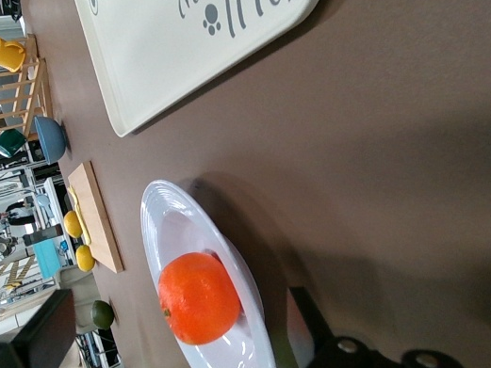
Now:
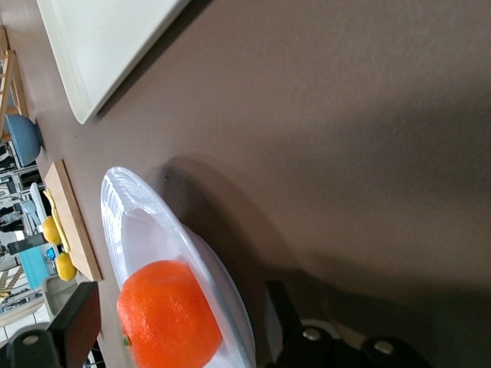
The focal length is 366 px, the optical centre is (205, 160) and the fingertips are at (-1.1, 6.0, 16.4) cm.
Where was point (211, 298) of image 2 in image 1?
[236, 281]
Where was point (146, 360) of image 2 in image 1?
[182, 326]
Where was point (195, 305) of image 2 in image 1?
[220, 286]
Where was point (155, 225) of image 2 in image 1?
[189, 225]
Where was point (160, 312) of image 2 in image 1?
[194, 291]
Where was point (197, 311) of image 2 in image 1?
[222, 290]
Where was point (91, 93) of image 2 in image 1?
[132, 113]
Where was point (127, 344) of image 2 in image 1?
[167, 314]
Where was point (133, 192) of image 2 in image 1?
[173, 199]
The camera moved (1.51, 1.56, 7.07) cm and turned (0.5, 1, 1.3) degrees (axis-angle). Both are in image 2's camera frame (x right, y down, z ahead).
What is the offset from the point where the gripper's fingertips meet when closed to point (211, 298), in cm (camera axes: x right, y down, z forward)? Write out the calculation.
Same point in image 1: (236, 281)
Lens distortion: small
Without the rotation = (236, 281) rotated by (-0.5, -1, -1.3) degrees = (232, 284)
Parallax in x = 232 - 211 = 21 px
Pixels from centre = 232 - 205 = 27 px
Depth = (focal length * move right - pixels from centre * move ahead) / parallax = (366 * 1.51 - 27 * 7.07) / 21 = (552.66 - 190.89) / 21 = 361.77 / 21 = 17.2 cm
Right of the camera = (x - centre x) * depth / focal length = (211 - 205) * 17.2 / 366 = 0.3 cm
Down from the camera = (y - centre y) * depth / focal length = (298 - 160) * 17.2 / 366 = 6.5 cm
Offset = (right, down, depth) - fingertips = (0.3, 6.5, 17.2) - (-1.1, 6.0, 16.4) = (1.4, 0.5, 0.8) cm
Would the fingertips close on that exact spot? maybe
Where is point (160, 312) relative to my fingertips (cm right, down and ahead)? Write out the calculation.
Same point in image 1: (194, 291)
Lens distortion: small
Without the rotation = (194, 291) rotated by (-0.5, -1, -1.3) degrees = (191, 295)
Parallax in x = 191 - 160 = 31 px
Pixels from centre = 191 - 205 = -14 px
Depth = (focal length * move right - pixels from centre * move ahead) / parallax = (366 * 1.51 - (-14) * 7.07) / 31 = (552.66 - (-98.98)) / 31 = 651.64 / 31 = 21.0 cm
Right of the camera = (x - centre x) * depth / focal length = (160 - 205) * 21.0 / 366 = -2.6 cm
Down from the camera = (y - centre y) * depth / focal length = (312 - 160) * 21.0 / 366 = 8.7 cm
Offset = (right, down, depth) - fingertips = (-2.6, 8.7, 21.0) - (-1.1, 6.0, 16.4) = (-1.5, 2.7, 4.6) cm
Would the fingertips close on that exact spot? no
